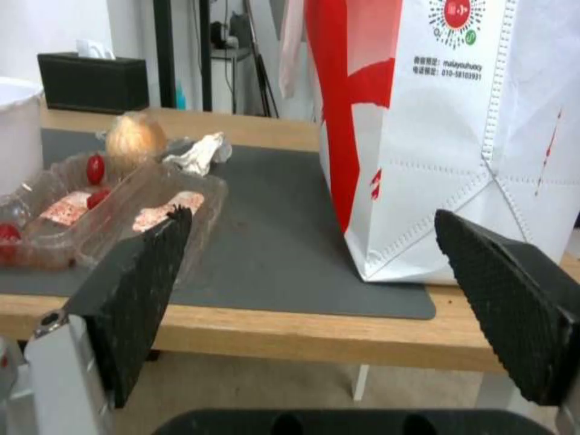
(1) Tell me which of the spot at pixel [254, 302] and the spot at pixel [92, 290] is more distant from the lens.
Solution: The spot at pixel [254, 302], by depth.
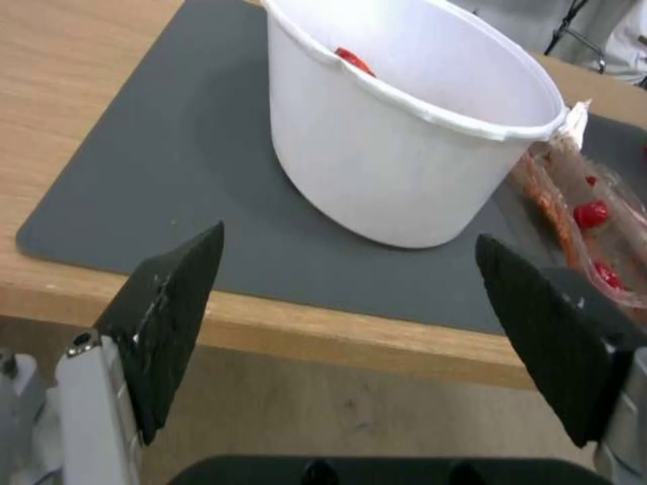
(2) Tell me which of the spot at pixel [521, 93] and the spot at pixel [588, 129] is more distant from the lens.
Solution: The spot at pixel [588, 129], by depth.
